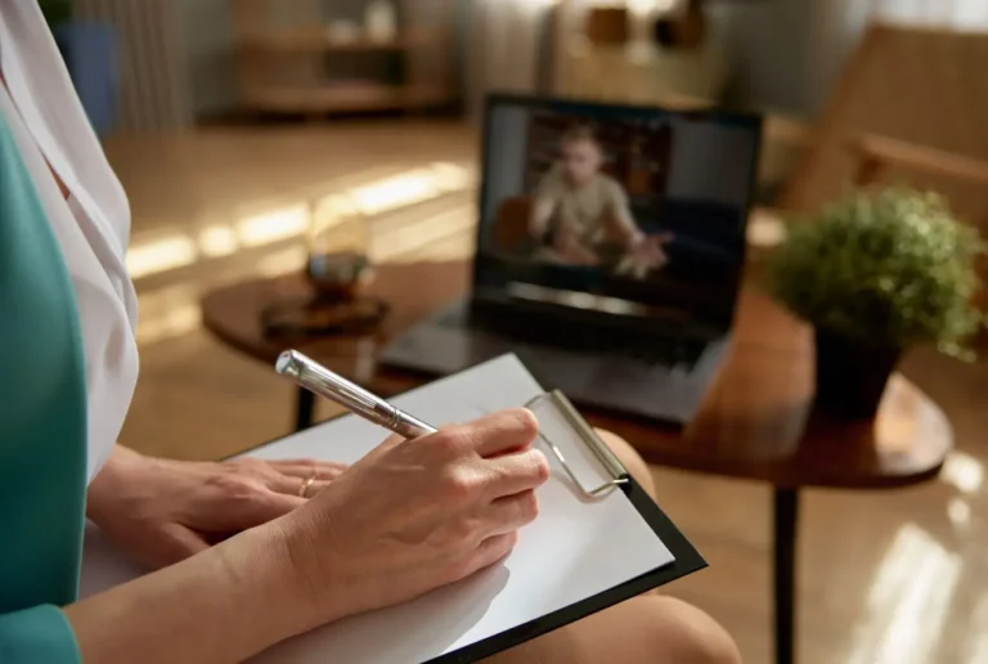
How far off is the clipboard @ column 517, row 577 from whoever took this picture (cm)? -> 73.9cm
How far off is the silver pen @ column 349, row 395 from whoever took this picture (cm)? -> 73.1cm
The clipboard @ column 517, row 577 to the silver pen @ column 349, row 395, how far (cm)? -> 12.6cm
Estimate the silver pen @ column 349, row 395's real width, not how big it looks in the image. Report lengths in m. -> 0.012m
